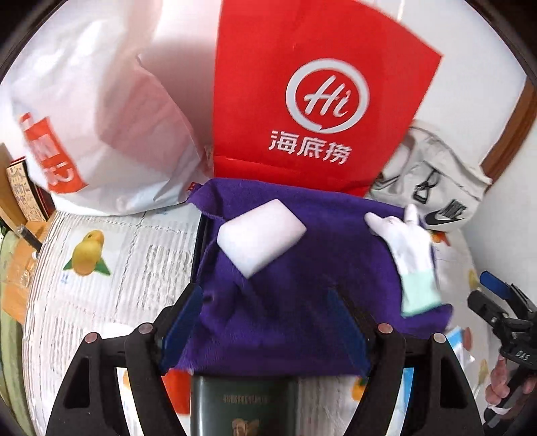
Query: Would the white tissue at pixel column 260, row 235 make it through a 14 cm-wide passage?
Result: yes
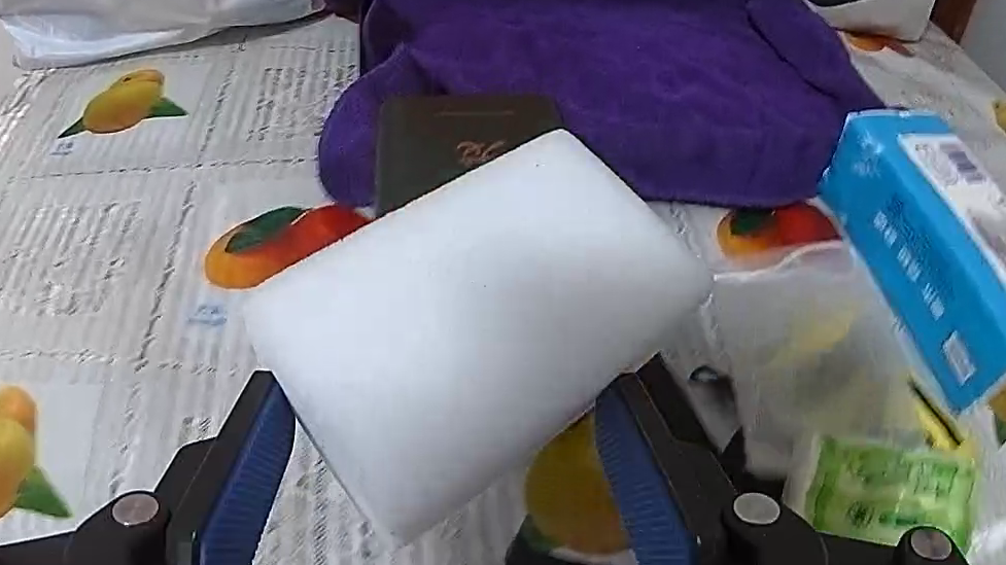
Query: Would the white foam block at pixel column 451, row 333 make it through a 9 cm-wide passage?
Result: yes
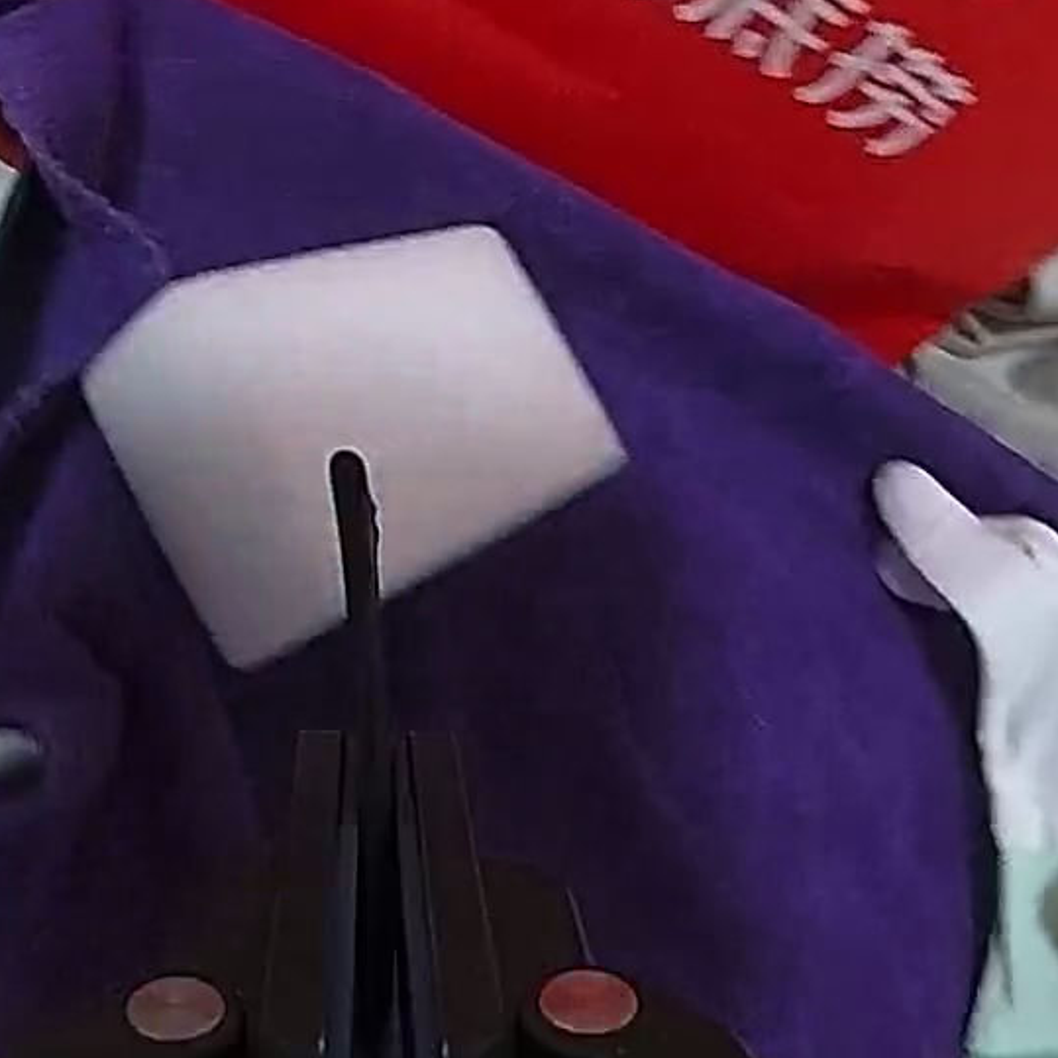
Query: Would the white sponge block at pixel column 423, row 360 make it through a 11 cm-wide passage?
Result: yes
